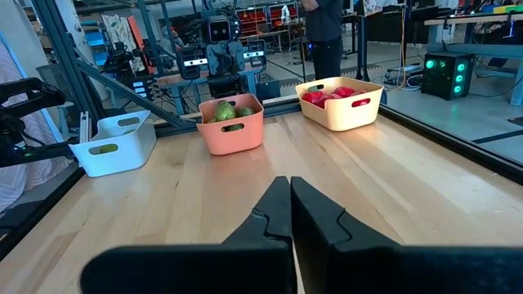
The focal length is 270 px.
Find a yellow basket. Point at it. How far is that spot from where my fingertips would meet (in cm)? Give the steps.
Where the fingertips would meet: at (286, 192), depth ≈ 10.9 cm
Yellow basket: at (344, 115), depth ≈ 58.4 cm
Forward = object depth - fingertip depth = 58.4 - 10.9 = 47.5 cm
Right of the fingertips ≈ 17.5 cm
Down from the fingertips ≈ -8.8 cm
Distance = √(forward² + right² + down²) = √(47.5² + 17.5² + (-8.8)²) = 51.4 cm
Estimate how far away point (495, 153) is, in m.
0.399
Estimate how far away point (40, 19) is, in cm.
58.6
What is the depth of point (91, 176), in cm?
55.7
